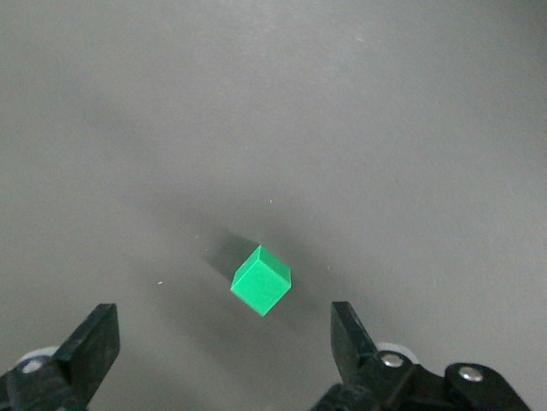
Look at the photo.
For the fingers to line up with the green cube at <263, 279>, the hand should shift 2.1 cm right.
